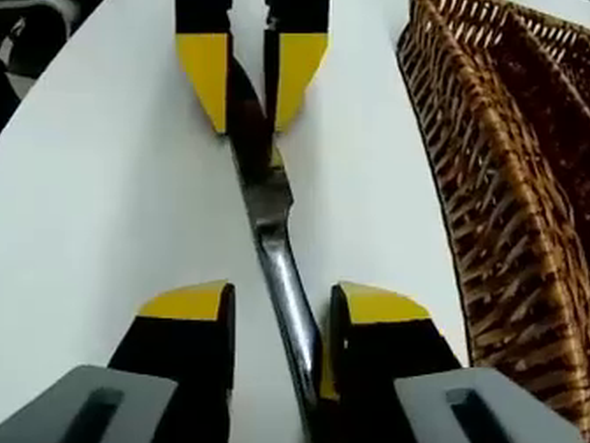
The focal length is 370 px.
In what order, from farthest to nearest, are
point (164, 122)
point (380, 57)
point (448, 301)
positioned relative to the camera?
point (380, 57) > point (164, 122) > point (448, 301)

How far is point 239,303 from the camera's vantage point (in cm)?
13.2

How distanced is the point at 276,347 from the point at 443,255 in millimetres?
80

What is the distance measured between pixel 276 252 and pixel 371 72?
141mm

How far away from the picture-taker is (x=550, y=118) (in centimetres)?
18.2

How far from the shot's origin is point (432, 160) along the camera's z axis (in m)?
0.18

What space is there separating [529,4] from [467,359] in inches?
18.15

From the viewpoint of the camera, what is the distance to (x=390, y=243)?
0.506 ft

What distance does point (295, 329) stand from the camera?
12.4 centimetres

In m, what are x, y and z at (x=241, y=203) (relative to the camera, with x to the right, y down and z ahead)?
(-0.022, -0.008, 0.155)

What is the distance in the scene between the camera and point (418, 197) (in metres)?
0.17

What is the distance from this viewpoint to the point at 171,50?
0.20 m

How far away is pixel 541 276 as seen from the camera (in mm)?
98

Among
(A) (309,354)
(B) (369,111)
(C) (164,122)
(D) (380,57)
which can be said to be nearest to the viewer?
(A) (309,354)

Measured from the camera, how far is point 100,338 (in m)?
0.12

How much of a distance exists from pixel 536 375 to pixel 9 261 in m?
0.19

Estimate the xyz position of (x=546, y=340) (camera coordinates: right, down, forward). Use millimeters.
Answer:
(75, 41, 91)

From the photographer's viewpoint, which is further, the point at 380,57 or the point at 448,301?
the point at 380,57

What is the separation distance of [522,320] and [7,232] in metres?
0.20

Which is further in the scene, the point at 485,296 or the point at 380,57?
the point at 380,57

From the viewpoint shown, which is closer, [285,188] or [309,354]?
[309,354]

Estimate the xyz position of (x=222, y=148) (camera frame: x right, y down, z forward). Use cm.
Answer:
(-3.4, -3.4, 16.8)

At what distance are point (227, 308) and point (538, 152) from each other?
0.20 m
